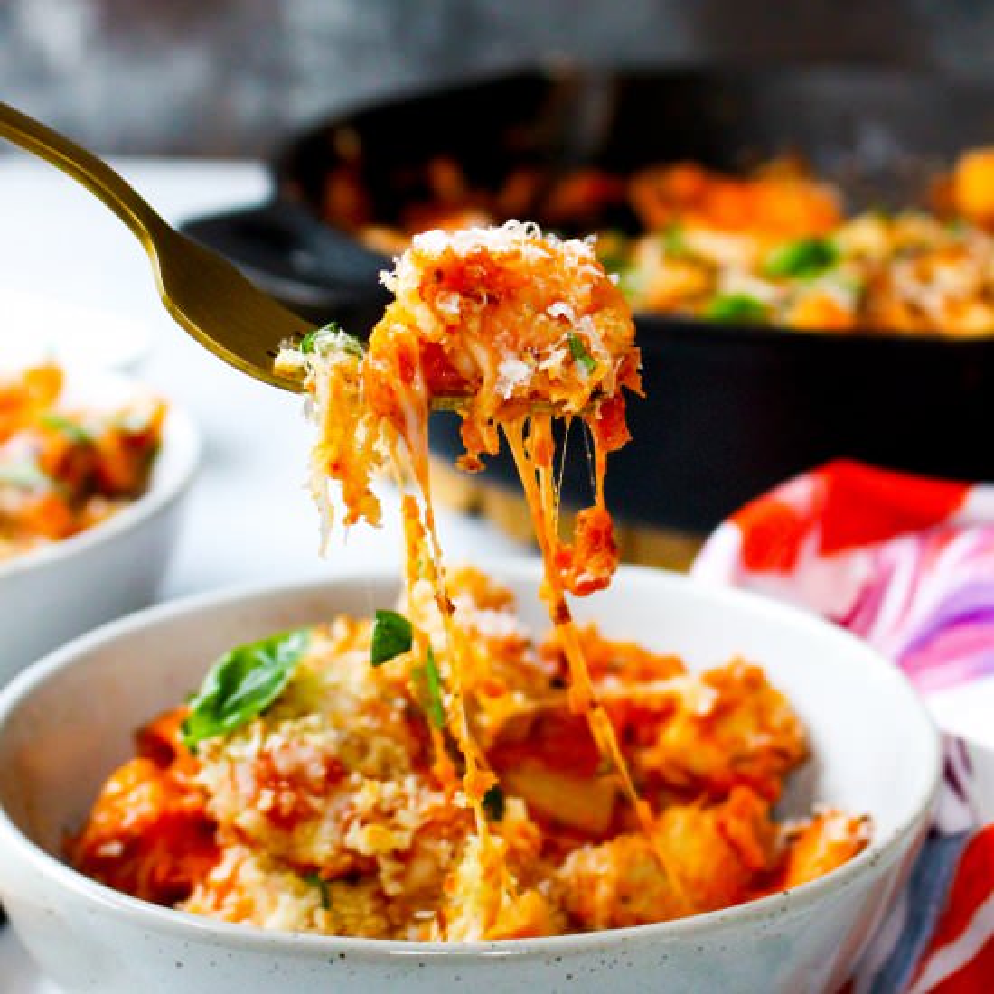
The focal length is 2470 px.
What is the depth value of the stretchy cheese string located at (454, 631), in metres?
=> about 0.460 metres
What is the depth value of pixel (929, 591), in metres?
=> about 0.558 metres
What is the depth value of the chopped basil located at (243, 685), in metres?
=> about 0.460 metres
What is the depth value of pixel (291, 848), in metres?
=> about 0.443 metres
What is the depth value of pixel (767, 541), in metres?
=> about 0.567 metres
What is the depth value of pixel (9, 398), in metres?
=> about 0.674 metres
